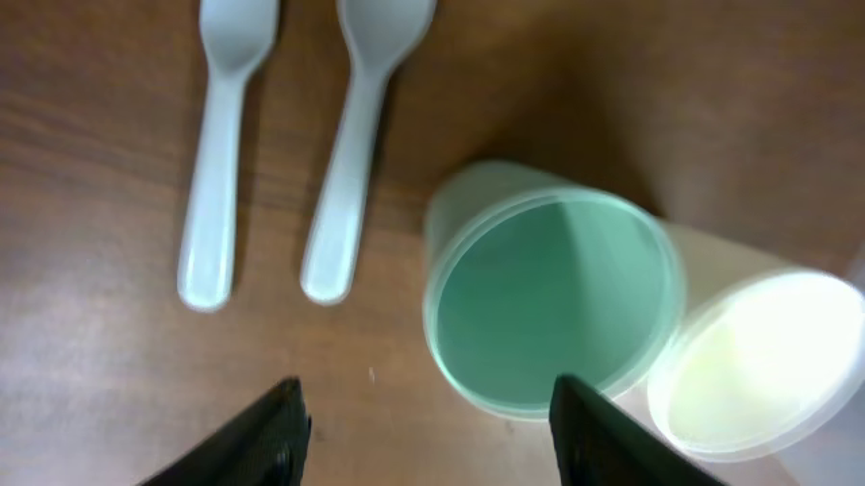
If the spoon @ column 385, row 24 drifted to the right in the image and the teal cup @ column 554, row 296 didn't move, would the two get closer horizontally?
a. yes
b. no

a.

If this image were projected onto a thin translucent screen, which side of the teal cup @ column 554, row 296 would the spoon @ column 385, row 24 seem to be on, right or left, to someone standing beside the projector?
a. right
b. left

b.

